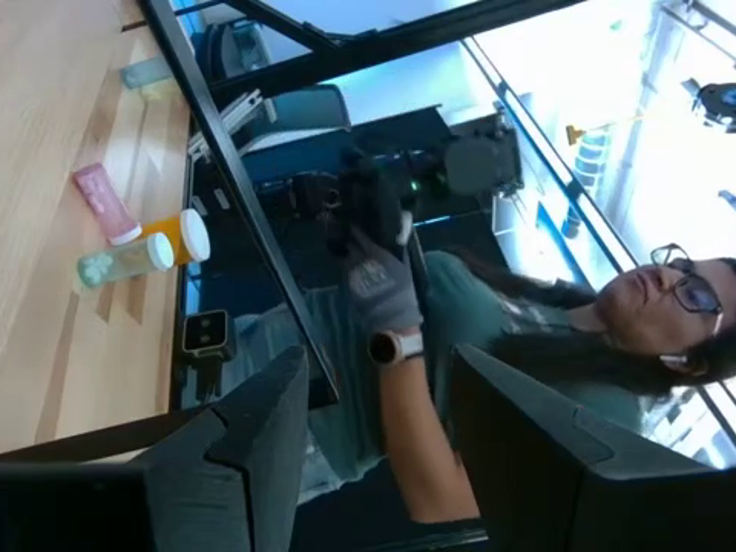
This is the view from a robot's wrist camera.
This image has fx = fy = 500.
Query: Find the depth of the spot at pixel (586, 255).
Result: 3.422 metres
Query: Nearer to camera: the spot at pixel (512, 416), or the spot at pixel (540, 212)?
Result: the spot at pixel (512, 416)
Query: Along the viewing direction, how far away is the spot at pixel (101, 160)?
Result: 0.420 metres
Query: What's the length of the vector from the spot at pixel (540, 212) to the spot at pixel (512, 416)?
Result: 3.731 metres
Query: How far from the camera would you say the spot at pixel (111, 83) is?
Result: 0.480 metres
Query: how far away is the spot at pixel (111, 83) from the spot at pixel (101, 160)
Result: 0.112 metres
Query: Of the spot at pixel (192, 255) and the spot at pixel (16, 359), which lies nearer to the camera?
Result: the spot at pixel (16, 359)
Query: How far from the spot at pixel (586, 255) is the spot at pixel (192, 255)?
Result: 3.415 metres
